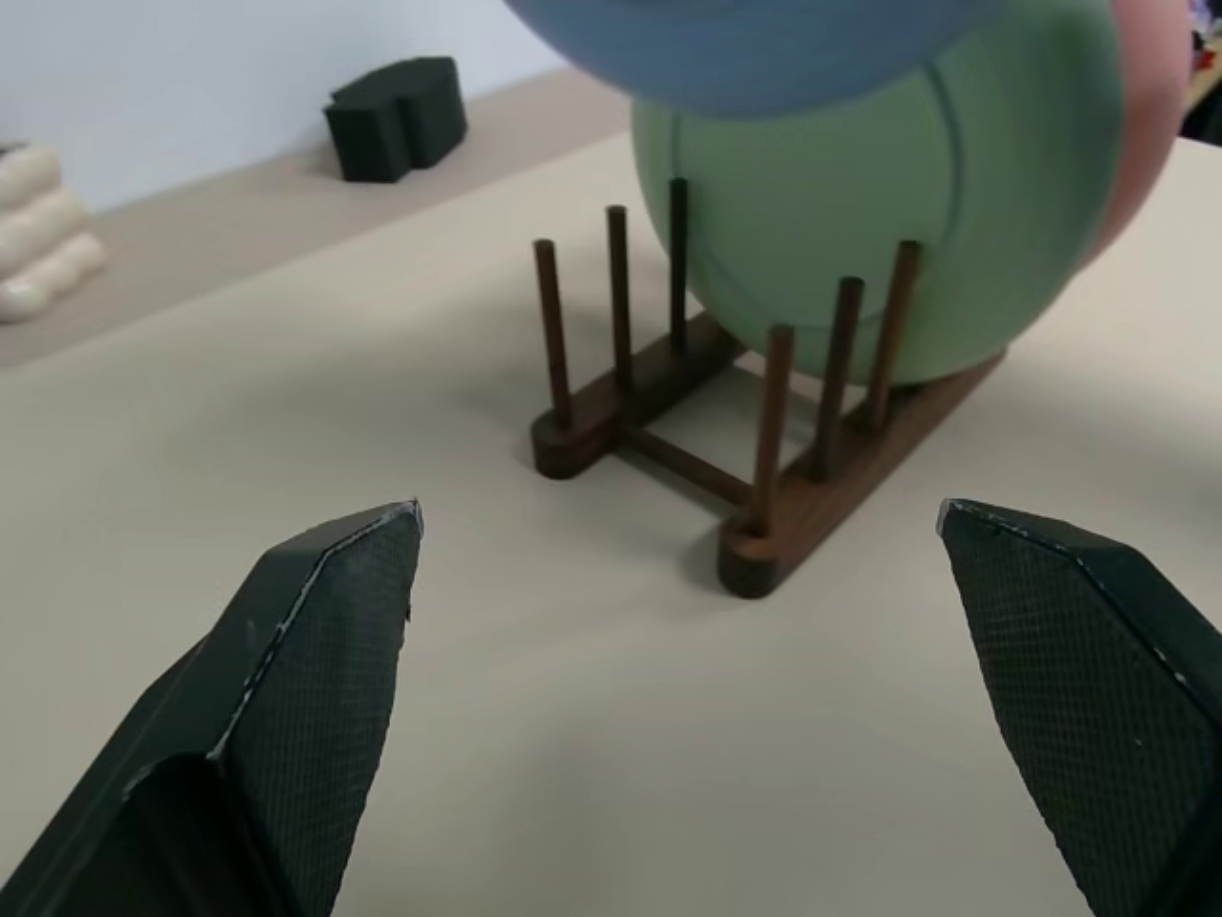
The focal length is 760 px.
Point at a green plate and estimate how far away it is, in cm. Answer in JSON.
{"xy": [982, 157], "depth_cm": 22.5}
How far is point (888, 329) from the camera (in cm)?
26.4
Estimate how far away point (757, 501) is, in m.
0.241
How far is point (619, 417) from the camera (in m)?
0.309
